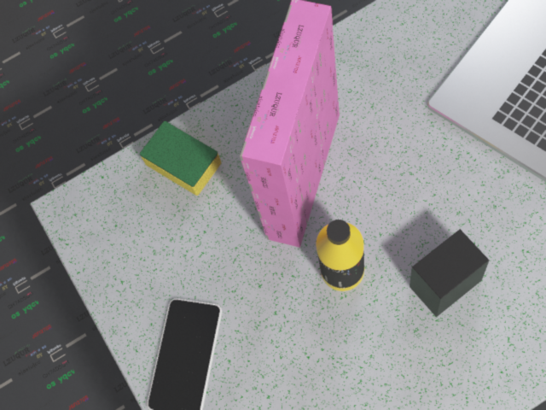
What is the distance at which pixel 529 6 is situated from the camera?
4.643 feet

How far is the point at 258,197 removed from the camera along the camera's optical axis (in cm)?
117.4

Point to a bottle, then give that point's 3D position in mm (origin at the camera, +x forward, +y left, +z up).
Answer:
(340, 255), at (1173, -87, -65)

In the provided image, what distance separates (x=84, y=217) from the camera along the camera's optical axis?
1375 mm

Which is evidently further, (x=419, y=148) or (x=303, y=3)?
(x=419, y=148)

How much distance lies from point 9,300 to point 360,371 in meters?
1.041

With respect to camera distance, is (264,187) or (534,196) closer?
(264,187)

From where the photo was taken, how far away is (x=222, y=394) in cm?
125.7

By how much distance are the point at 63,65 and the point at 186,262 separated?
1.062 meters

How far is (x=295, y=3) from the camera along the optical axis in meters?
1.126

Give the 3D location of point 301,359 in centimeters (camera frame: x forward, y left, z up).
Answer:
(126.3, -4.0, -21.3)

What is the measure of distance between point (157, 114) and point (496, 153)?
1013 mm

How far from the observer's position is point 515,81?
137.1 cm

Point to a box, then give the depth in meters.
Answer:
(293, 123), 1.067 meters

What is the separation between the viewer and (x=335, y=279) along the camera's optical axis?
1244 mm

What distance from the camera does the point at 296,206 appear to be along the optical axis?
1.212 meters

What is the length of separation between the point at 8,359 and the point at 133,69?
0.736m

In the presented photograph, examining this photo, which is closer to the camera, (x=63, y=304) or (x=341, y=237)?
(x=341, y=237)

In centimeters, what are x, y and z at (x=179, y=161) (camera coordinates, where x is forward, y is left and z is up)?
(134.8, 13.8, 6.4)
